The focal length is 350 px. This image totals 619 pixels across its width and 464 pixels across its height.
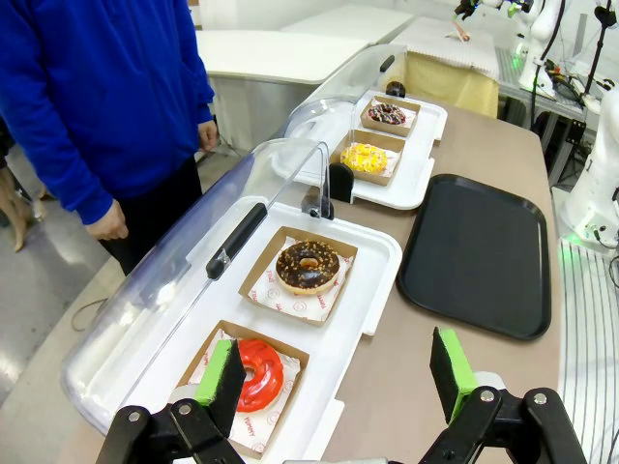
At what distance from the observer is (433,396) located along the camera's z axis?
1.305 feet

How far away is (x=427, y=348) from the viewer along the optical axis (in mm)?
446

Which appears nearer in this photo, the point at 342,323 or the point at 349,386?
the point at 349,386

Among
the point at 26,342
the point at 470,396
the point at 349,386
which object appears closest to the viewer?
the point at 470,396

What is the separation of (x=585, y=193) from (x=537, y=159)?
16.4 centimetres

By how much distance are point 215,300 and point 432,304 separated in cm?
32.4

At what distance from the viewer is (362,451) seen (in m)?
0.354

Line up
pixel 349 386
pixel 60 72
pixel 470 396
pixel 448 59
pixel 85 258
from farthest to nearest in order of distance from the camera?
pixel 85 258
pixel 448 59
pixel 60 72
pixel 349 386
pixel 470 396

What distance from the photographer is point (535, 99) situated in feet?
3.643

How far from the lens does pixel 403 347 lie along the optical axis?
44.9cm

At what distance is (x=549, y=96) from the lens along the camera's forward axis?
1109 millimetres

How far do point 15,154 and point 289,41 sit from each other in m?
3.075

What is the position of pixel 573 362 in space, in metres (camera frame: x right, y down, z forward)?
(0.507, 0.240, 0.507)

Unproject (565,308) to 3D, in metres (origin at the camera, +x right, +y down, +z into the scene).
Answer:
(0.541, 0.151, 0.592)

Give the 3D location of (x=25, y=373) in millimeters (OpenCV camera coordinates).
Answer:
(-1401, 673, 1221)

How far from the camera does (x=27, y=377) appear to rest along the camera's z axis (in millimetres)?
1207

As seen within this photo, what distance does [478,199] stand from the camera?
65.8cm

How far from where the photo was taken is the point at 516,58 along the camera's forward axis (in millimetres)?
1465

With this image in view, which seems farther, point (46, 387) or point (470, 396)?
point (46, 387)

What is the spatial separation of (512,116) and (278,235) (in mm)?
1718

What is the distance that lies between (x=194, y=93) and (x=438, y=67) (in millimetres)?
968

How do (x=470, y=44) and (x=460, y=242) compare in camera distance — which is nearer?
(x=460, y=242)

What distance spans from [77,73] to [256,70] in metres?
0.741
